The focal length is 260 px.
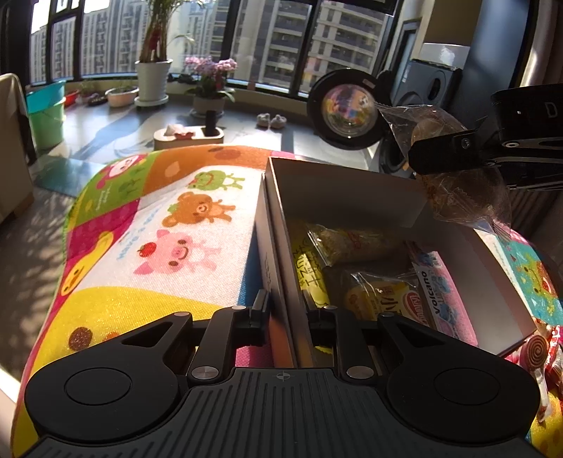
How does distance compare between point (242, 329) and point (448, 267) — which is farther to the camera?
point (448, 267)

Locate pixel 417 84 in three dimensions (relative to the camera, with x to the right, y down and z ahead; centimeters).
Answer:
(66.0, -72.0, 100.8)

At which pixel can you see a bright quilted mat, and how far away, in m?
(169, 218), 0.240 m

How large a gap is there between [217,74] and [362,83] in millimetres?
1098

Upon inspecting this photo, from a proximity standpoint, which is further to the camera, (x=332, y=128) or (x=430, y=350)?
(x=332, y=128)

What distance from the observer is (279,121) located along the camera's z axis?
1.939 m

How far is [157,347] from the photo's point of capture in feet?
0.216

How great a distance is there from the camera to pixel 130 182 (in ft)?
1.254

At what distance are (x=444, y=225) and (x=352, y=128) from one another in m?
1.375

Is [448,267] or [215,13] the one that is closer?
[448,267]

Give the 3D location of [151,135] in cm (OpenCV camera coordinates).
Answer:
(-88.8, -66.0, 155.0)

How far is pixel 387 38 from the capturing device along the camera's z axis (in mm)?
1630

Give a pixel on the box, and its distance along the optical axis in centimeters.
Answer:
(352, 197), 24.9 centimeters

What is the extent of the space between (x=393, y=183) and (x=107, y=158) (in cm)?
156.8

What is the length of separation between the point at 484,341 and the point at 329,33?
2.406 metres

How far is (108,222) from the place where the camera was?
1.165 ft

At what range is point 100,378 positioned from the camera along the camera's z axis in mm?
48

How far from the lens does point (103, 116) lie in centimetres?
171.7

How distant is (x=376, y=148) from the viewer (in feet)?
5.351

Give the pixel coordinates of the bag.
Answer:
(465,197)
